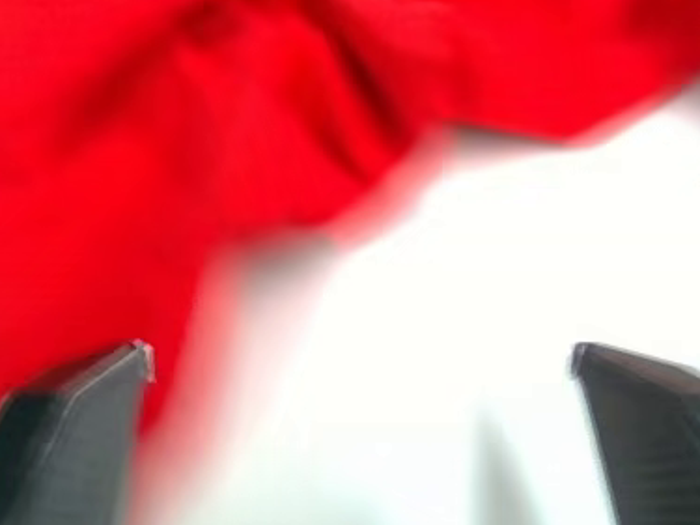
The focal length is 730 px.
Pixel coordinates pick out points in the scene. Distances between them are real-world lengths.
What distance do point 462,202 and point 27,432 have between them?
0.12m

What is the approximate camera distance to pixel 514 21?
0.571 feet

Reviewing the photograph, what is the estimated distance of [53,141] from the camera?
153 millimetres

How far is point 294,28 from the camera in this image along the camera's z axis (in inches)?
6.67

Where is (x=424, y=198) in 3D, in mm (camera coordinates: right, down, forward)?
(17, -14, 169)

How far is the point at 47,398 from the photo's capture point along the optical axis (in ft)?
0.23

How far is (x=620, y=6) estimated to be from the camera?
17.8 centimetres

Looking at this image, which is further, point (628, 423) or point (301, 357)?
point (301, 357)

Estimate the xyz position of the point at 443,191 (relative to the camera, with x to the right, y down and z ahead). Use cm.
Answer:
(2.1, -1.6, 17.1)

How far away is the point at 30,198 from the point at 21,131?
0.051 feet

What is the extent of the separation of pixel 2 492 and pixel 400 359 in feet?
0.30

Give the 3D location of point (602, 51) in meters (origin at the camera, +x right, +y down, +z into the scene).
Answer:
(0.061, -0.051, 0.180)

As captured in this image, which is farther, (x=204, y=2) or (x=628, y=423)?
(x=204, y=2)

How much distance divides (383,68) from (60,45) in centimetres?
7.0

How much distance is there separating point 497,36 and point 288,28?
48 mm

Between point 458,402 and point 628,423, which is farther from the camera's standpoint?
point 458,402

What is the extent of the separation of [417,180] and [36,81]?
8.6 centimetres

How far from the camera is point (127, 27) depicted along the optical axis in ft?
0.53

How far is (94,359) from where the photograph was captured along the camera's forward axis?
93 millimetres

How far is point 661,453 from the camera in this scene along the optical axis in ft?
0.25

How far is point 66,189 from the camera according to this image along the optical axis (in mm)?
148
